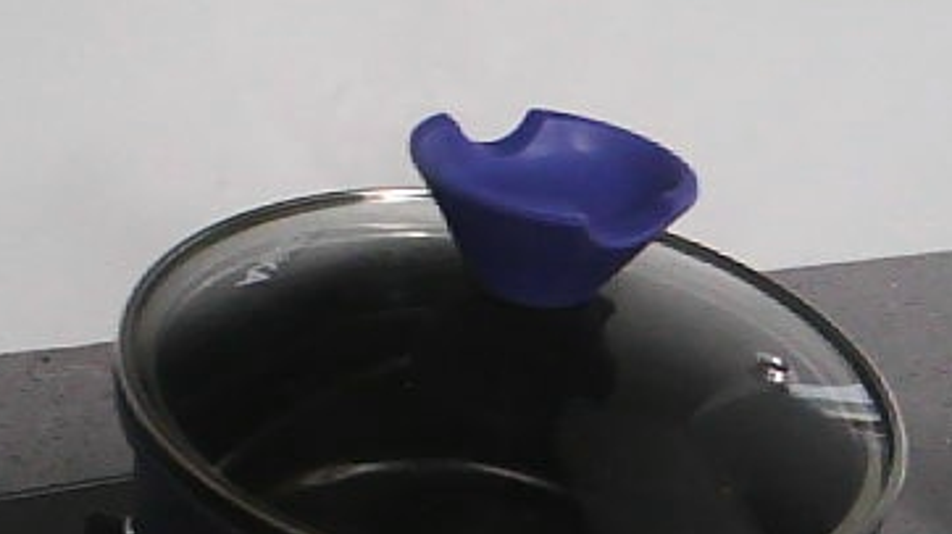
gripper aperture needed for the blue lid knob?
4.8cm.
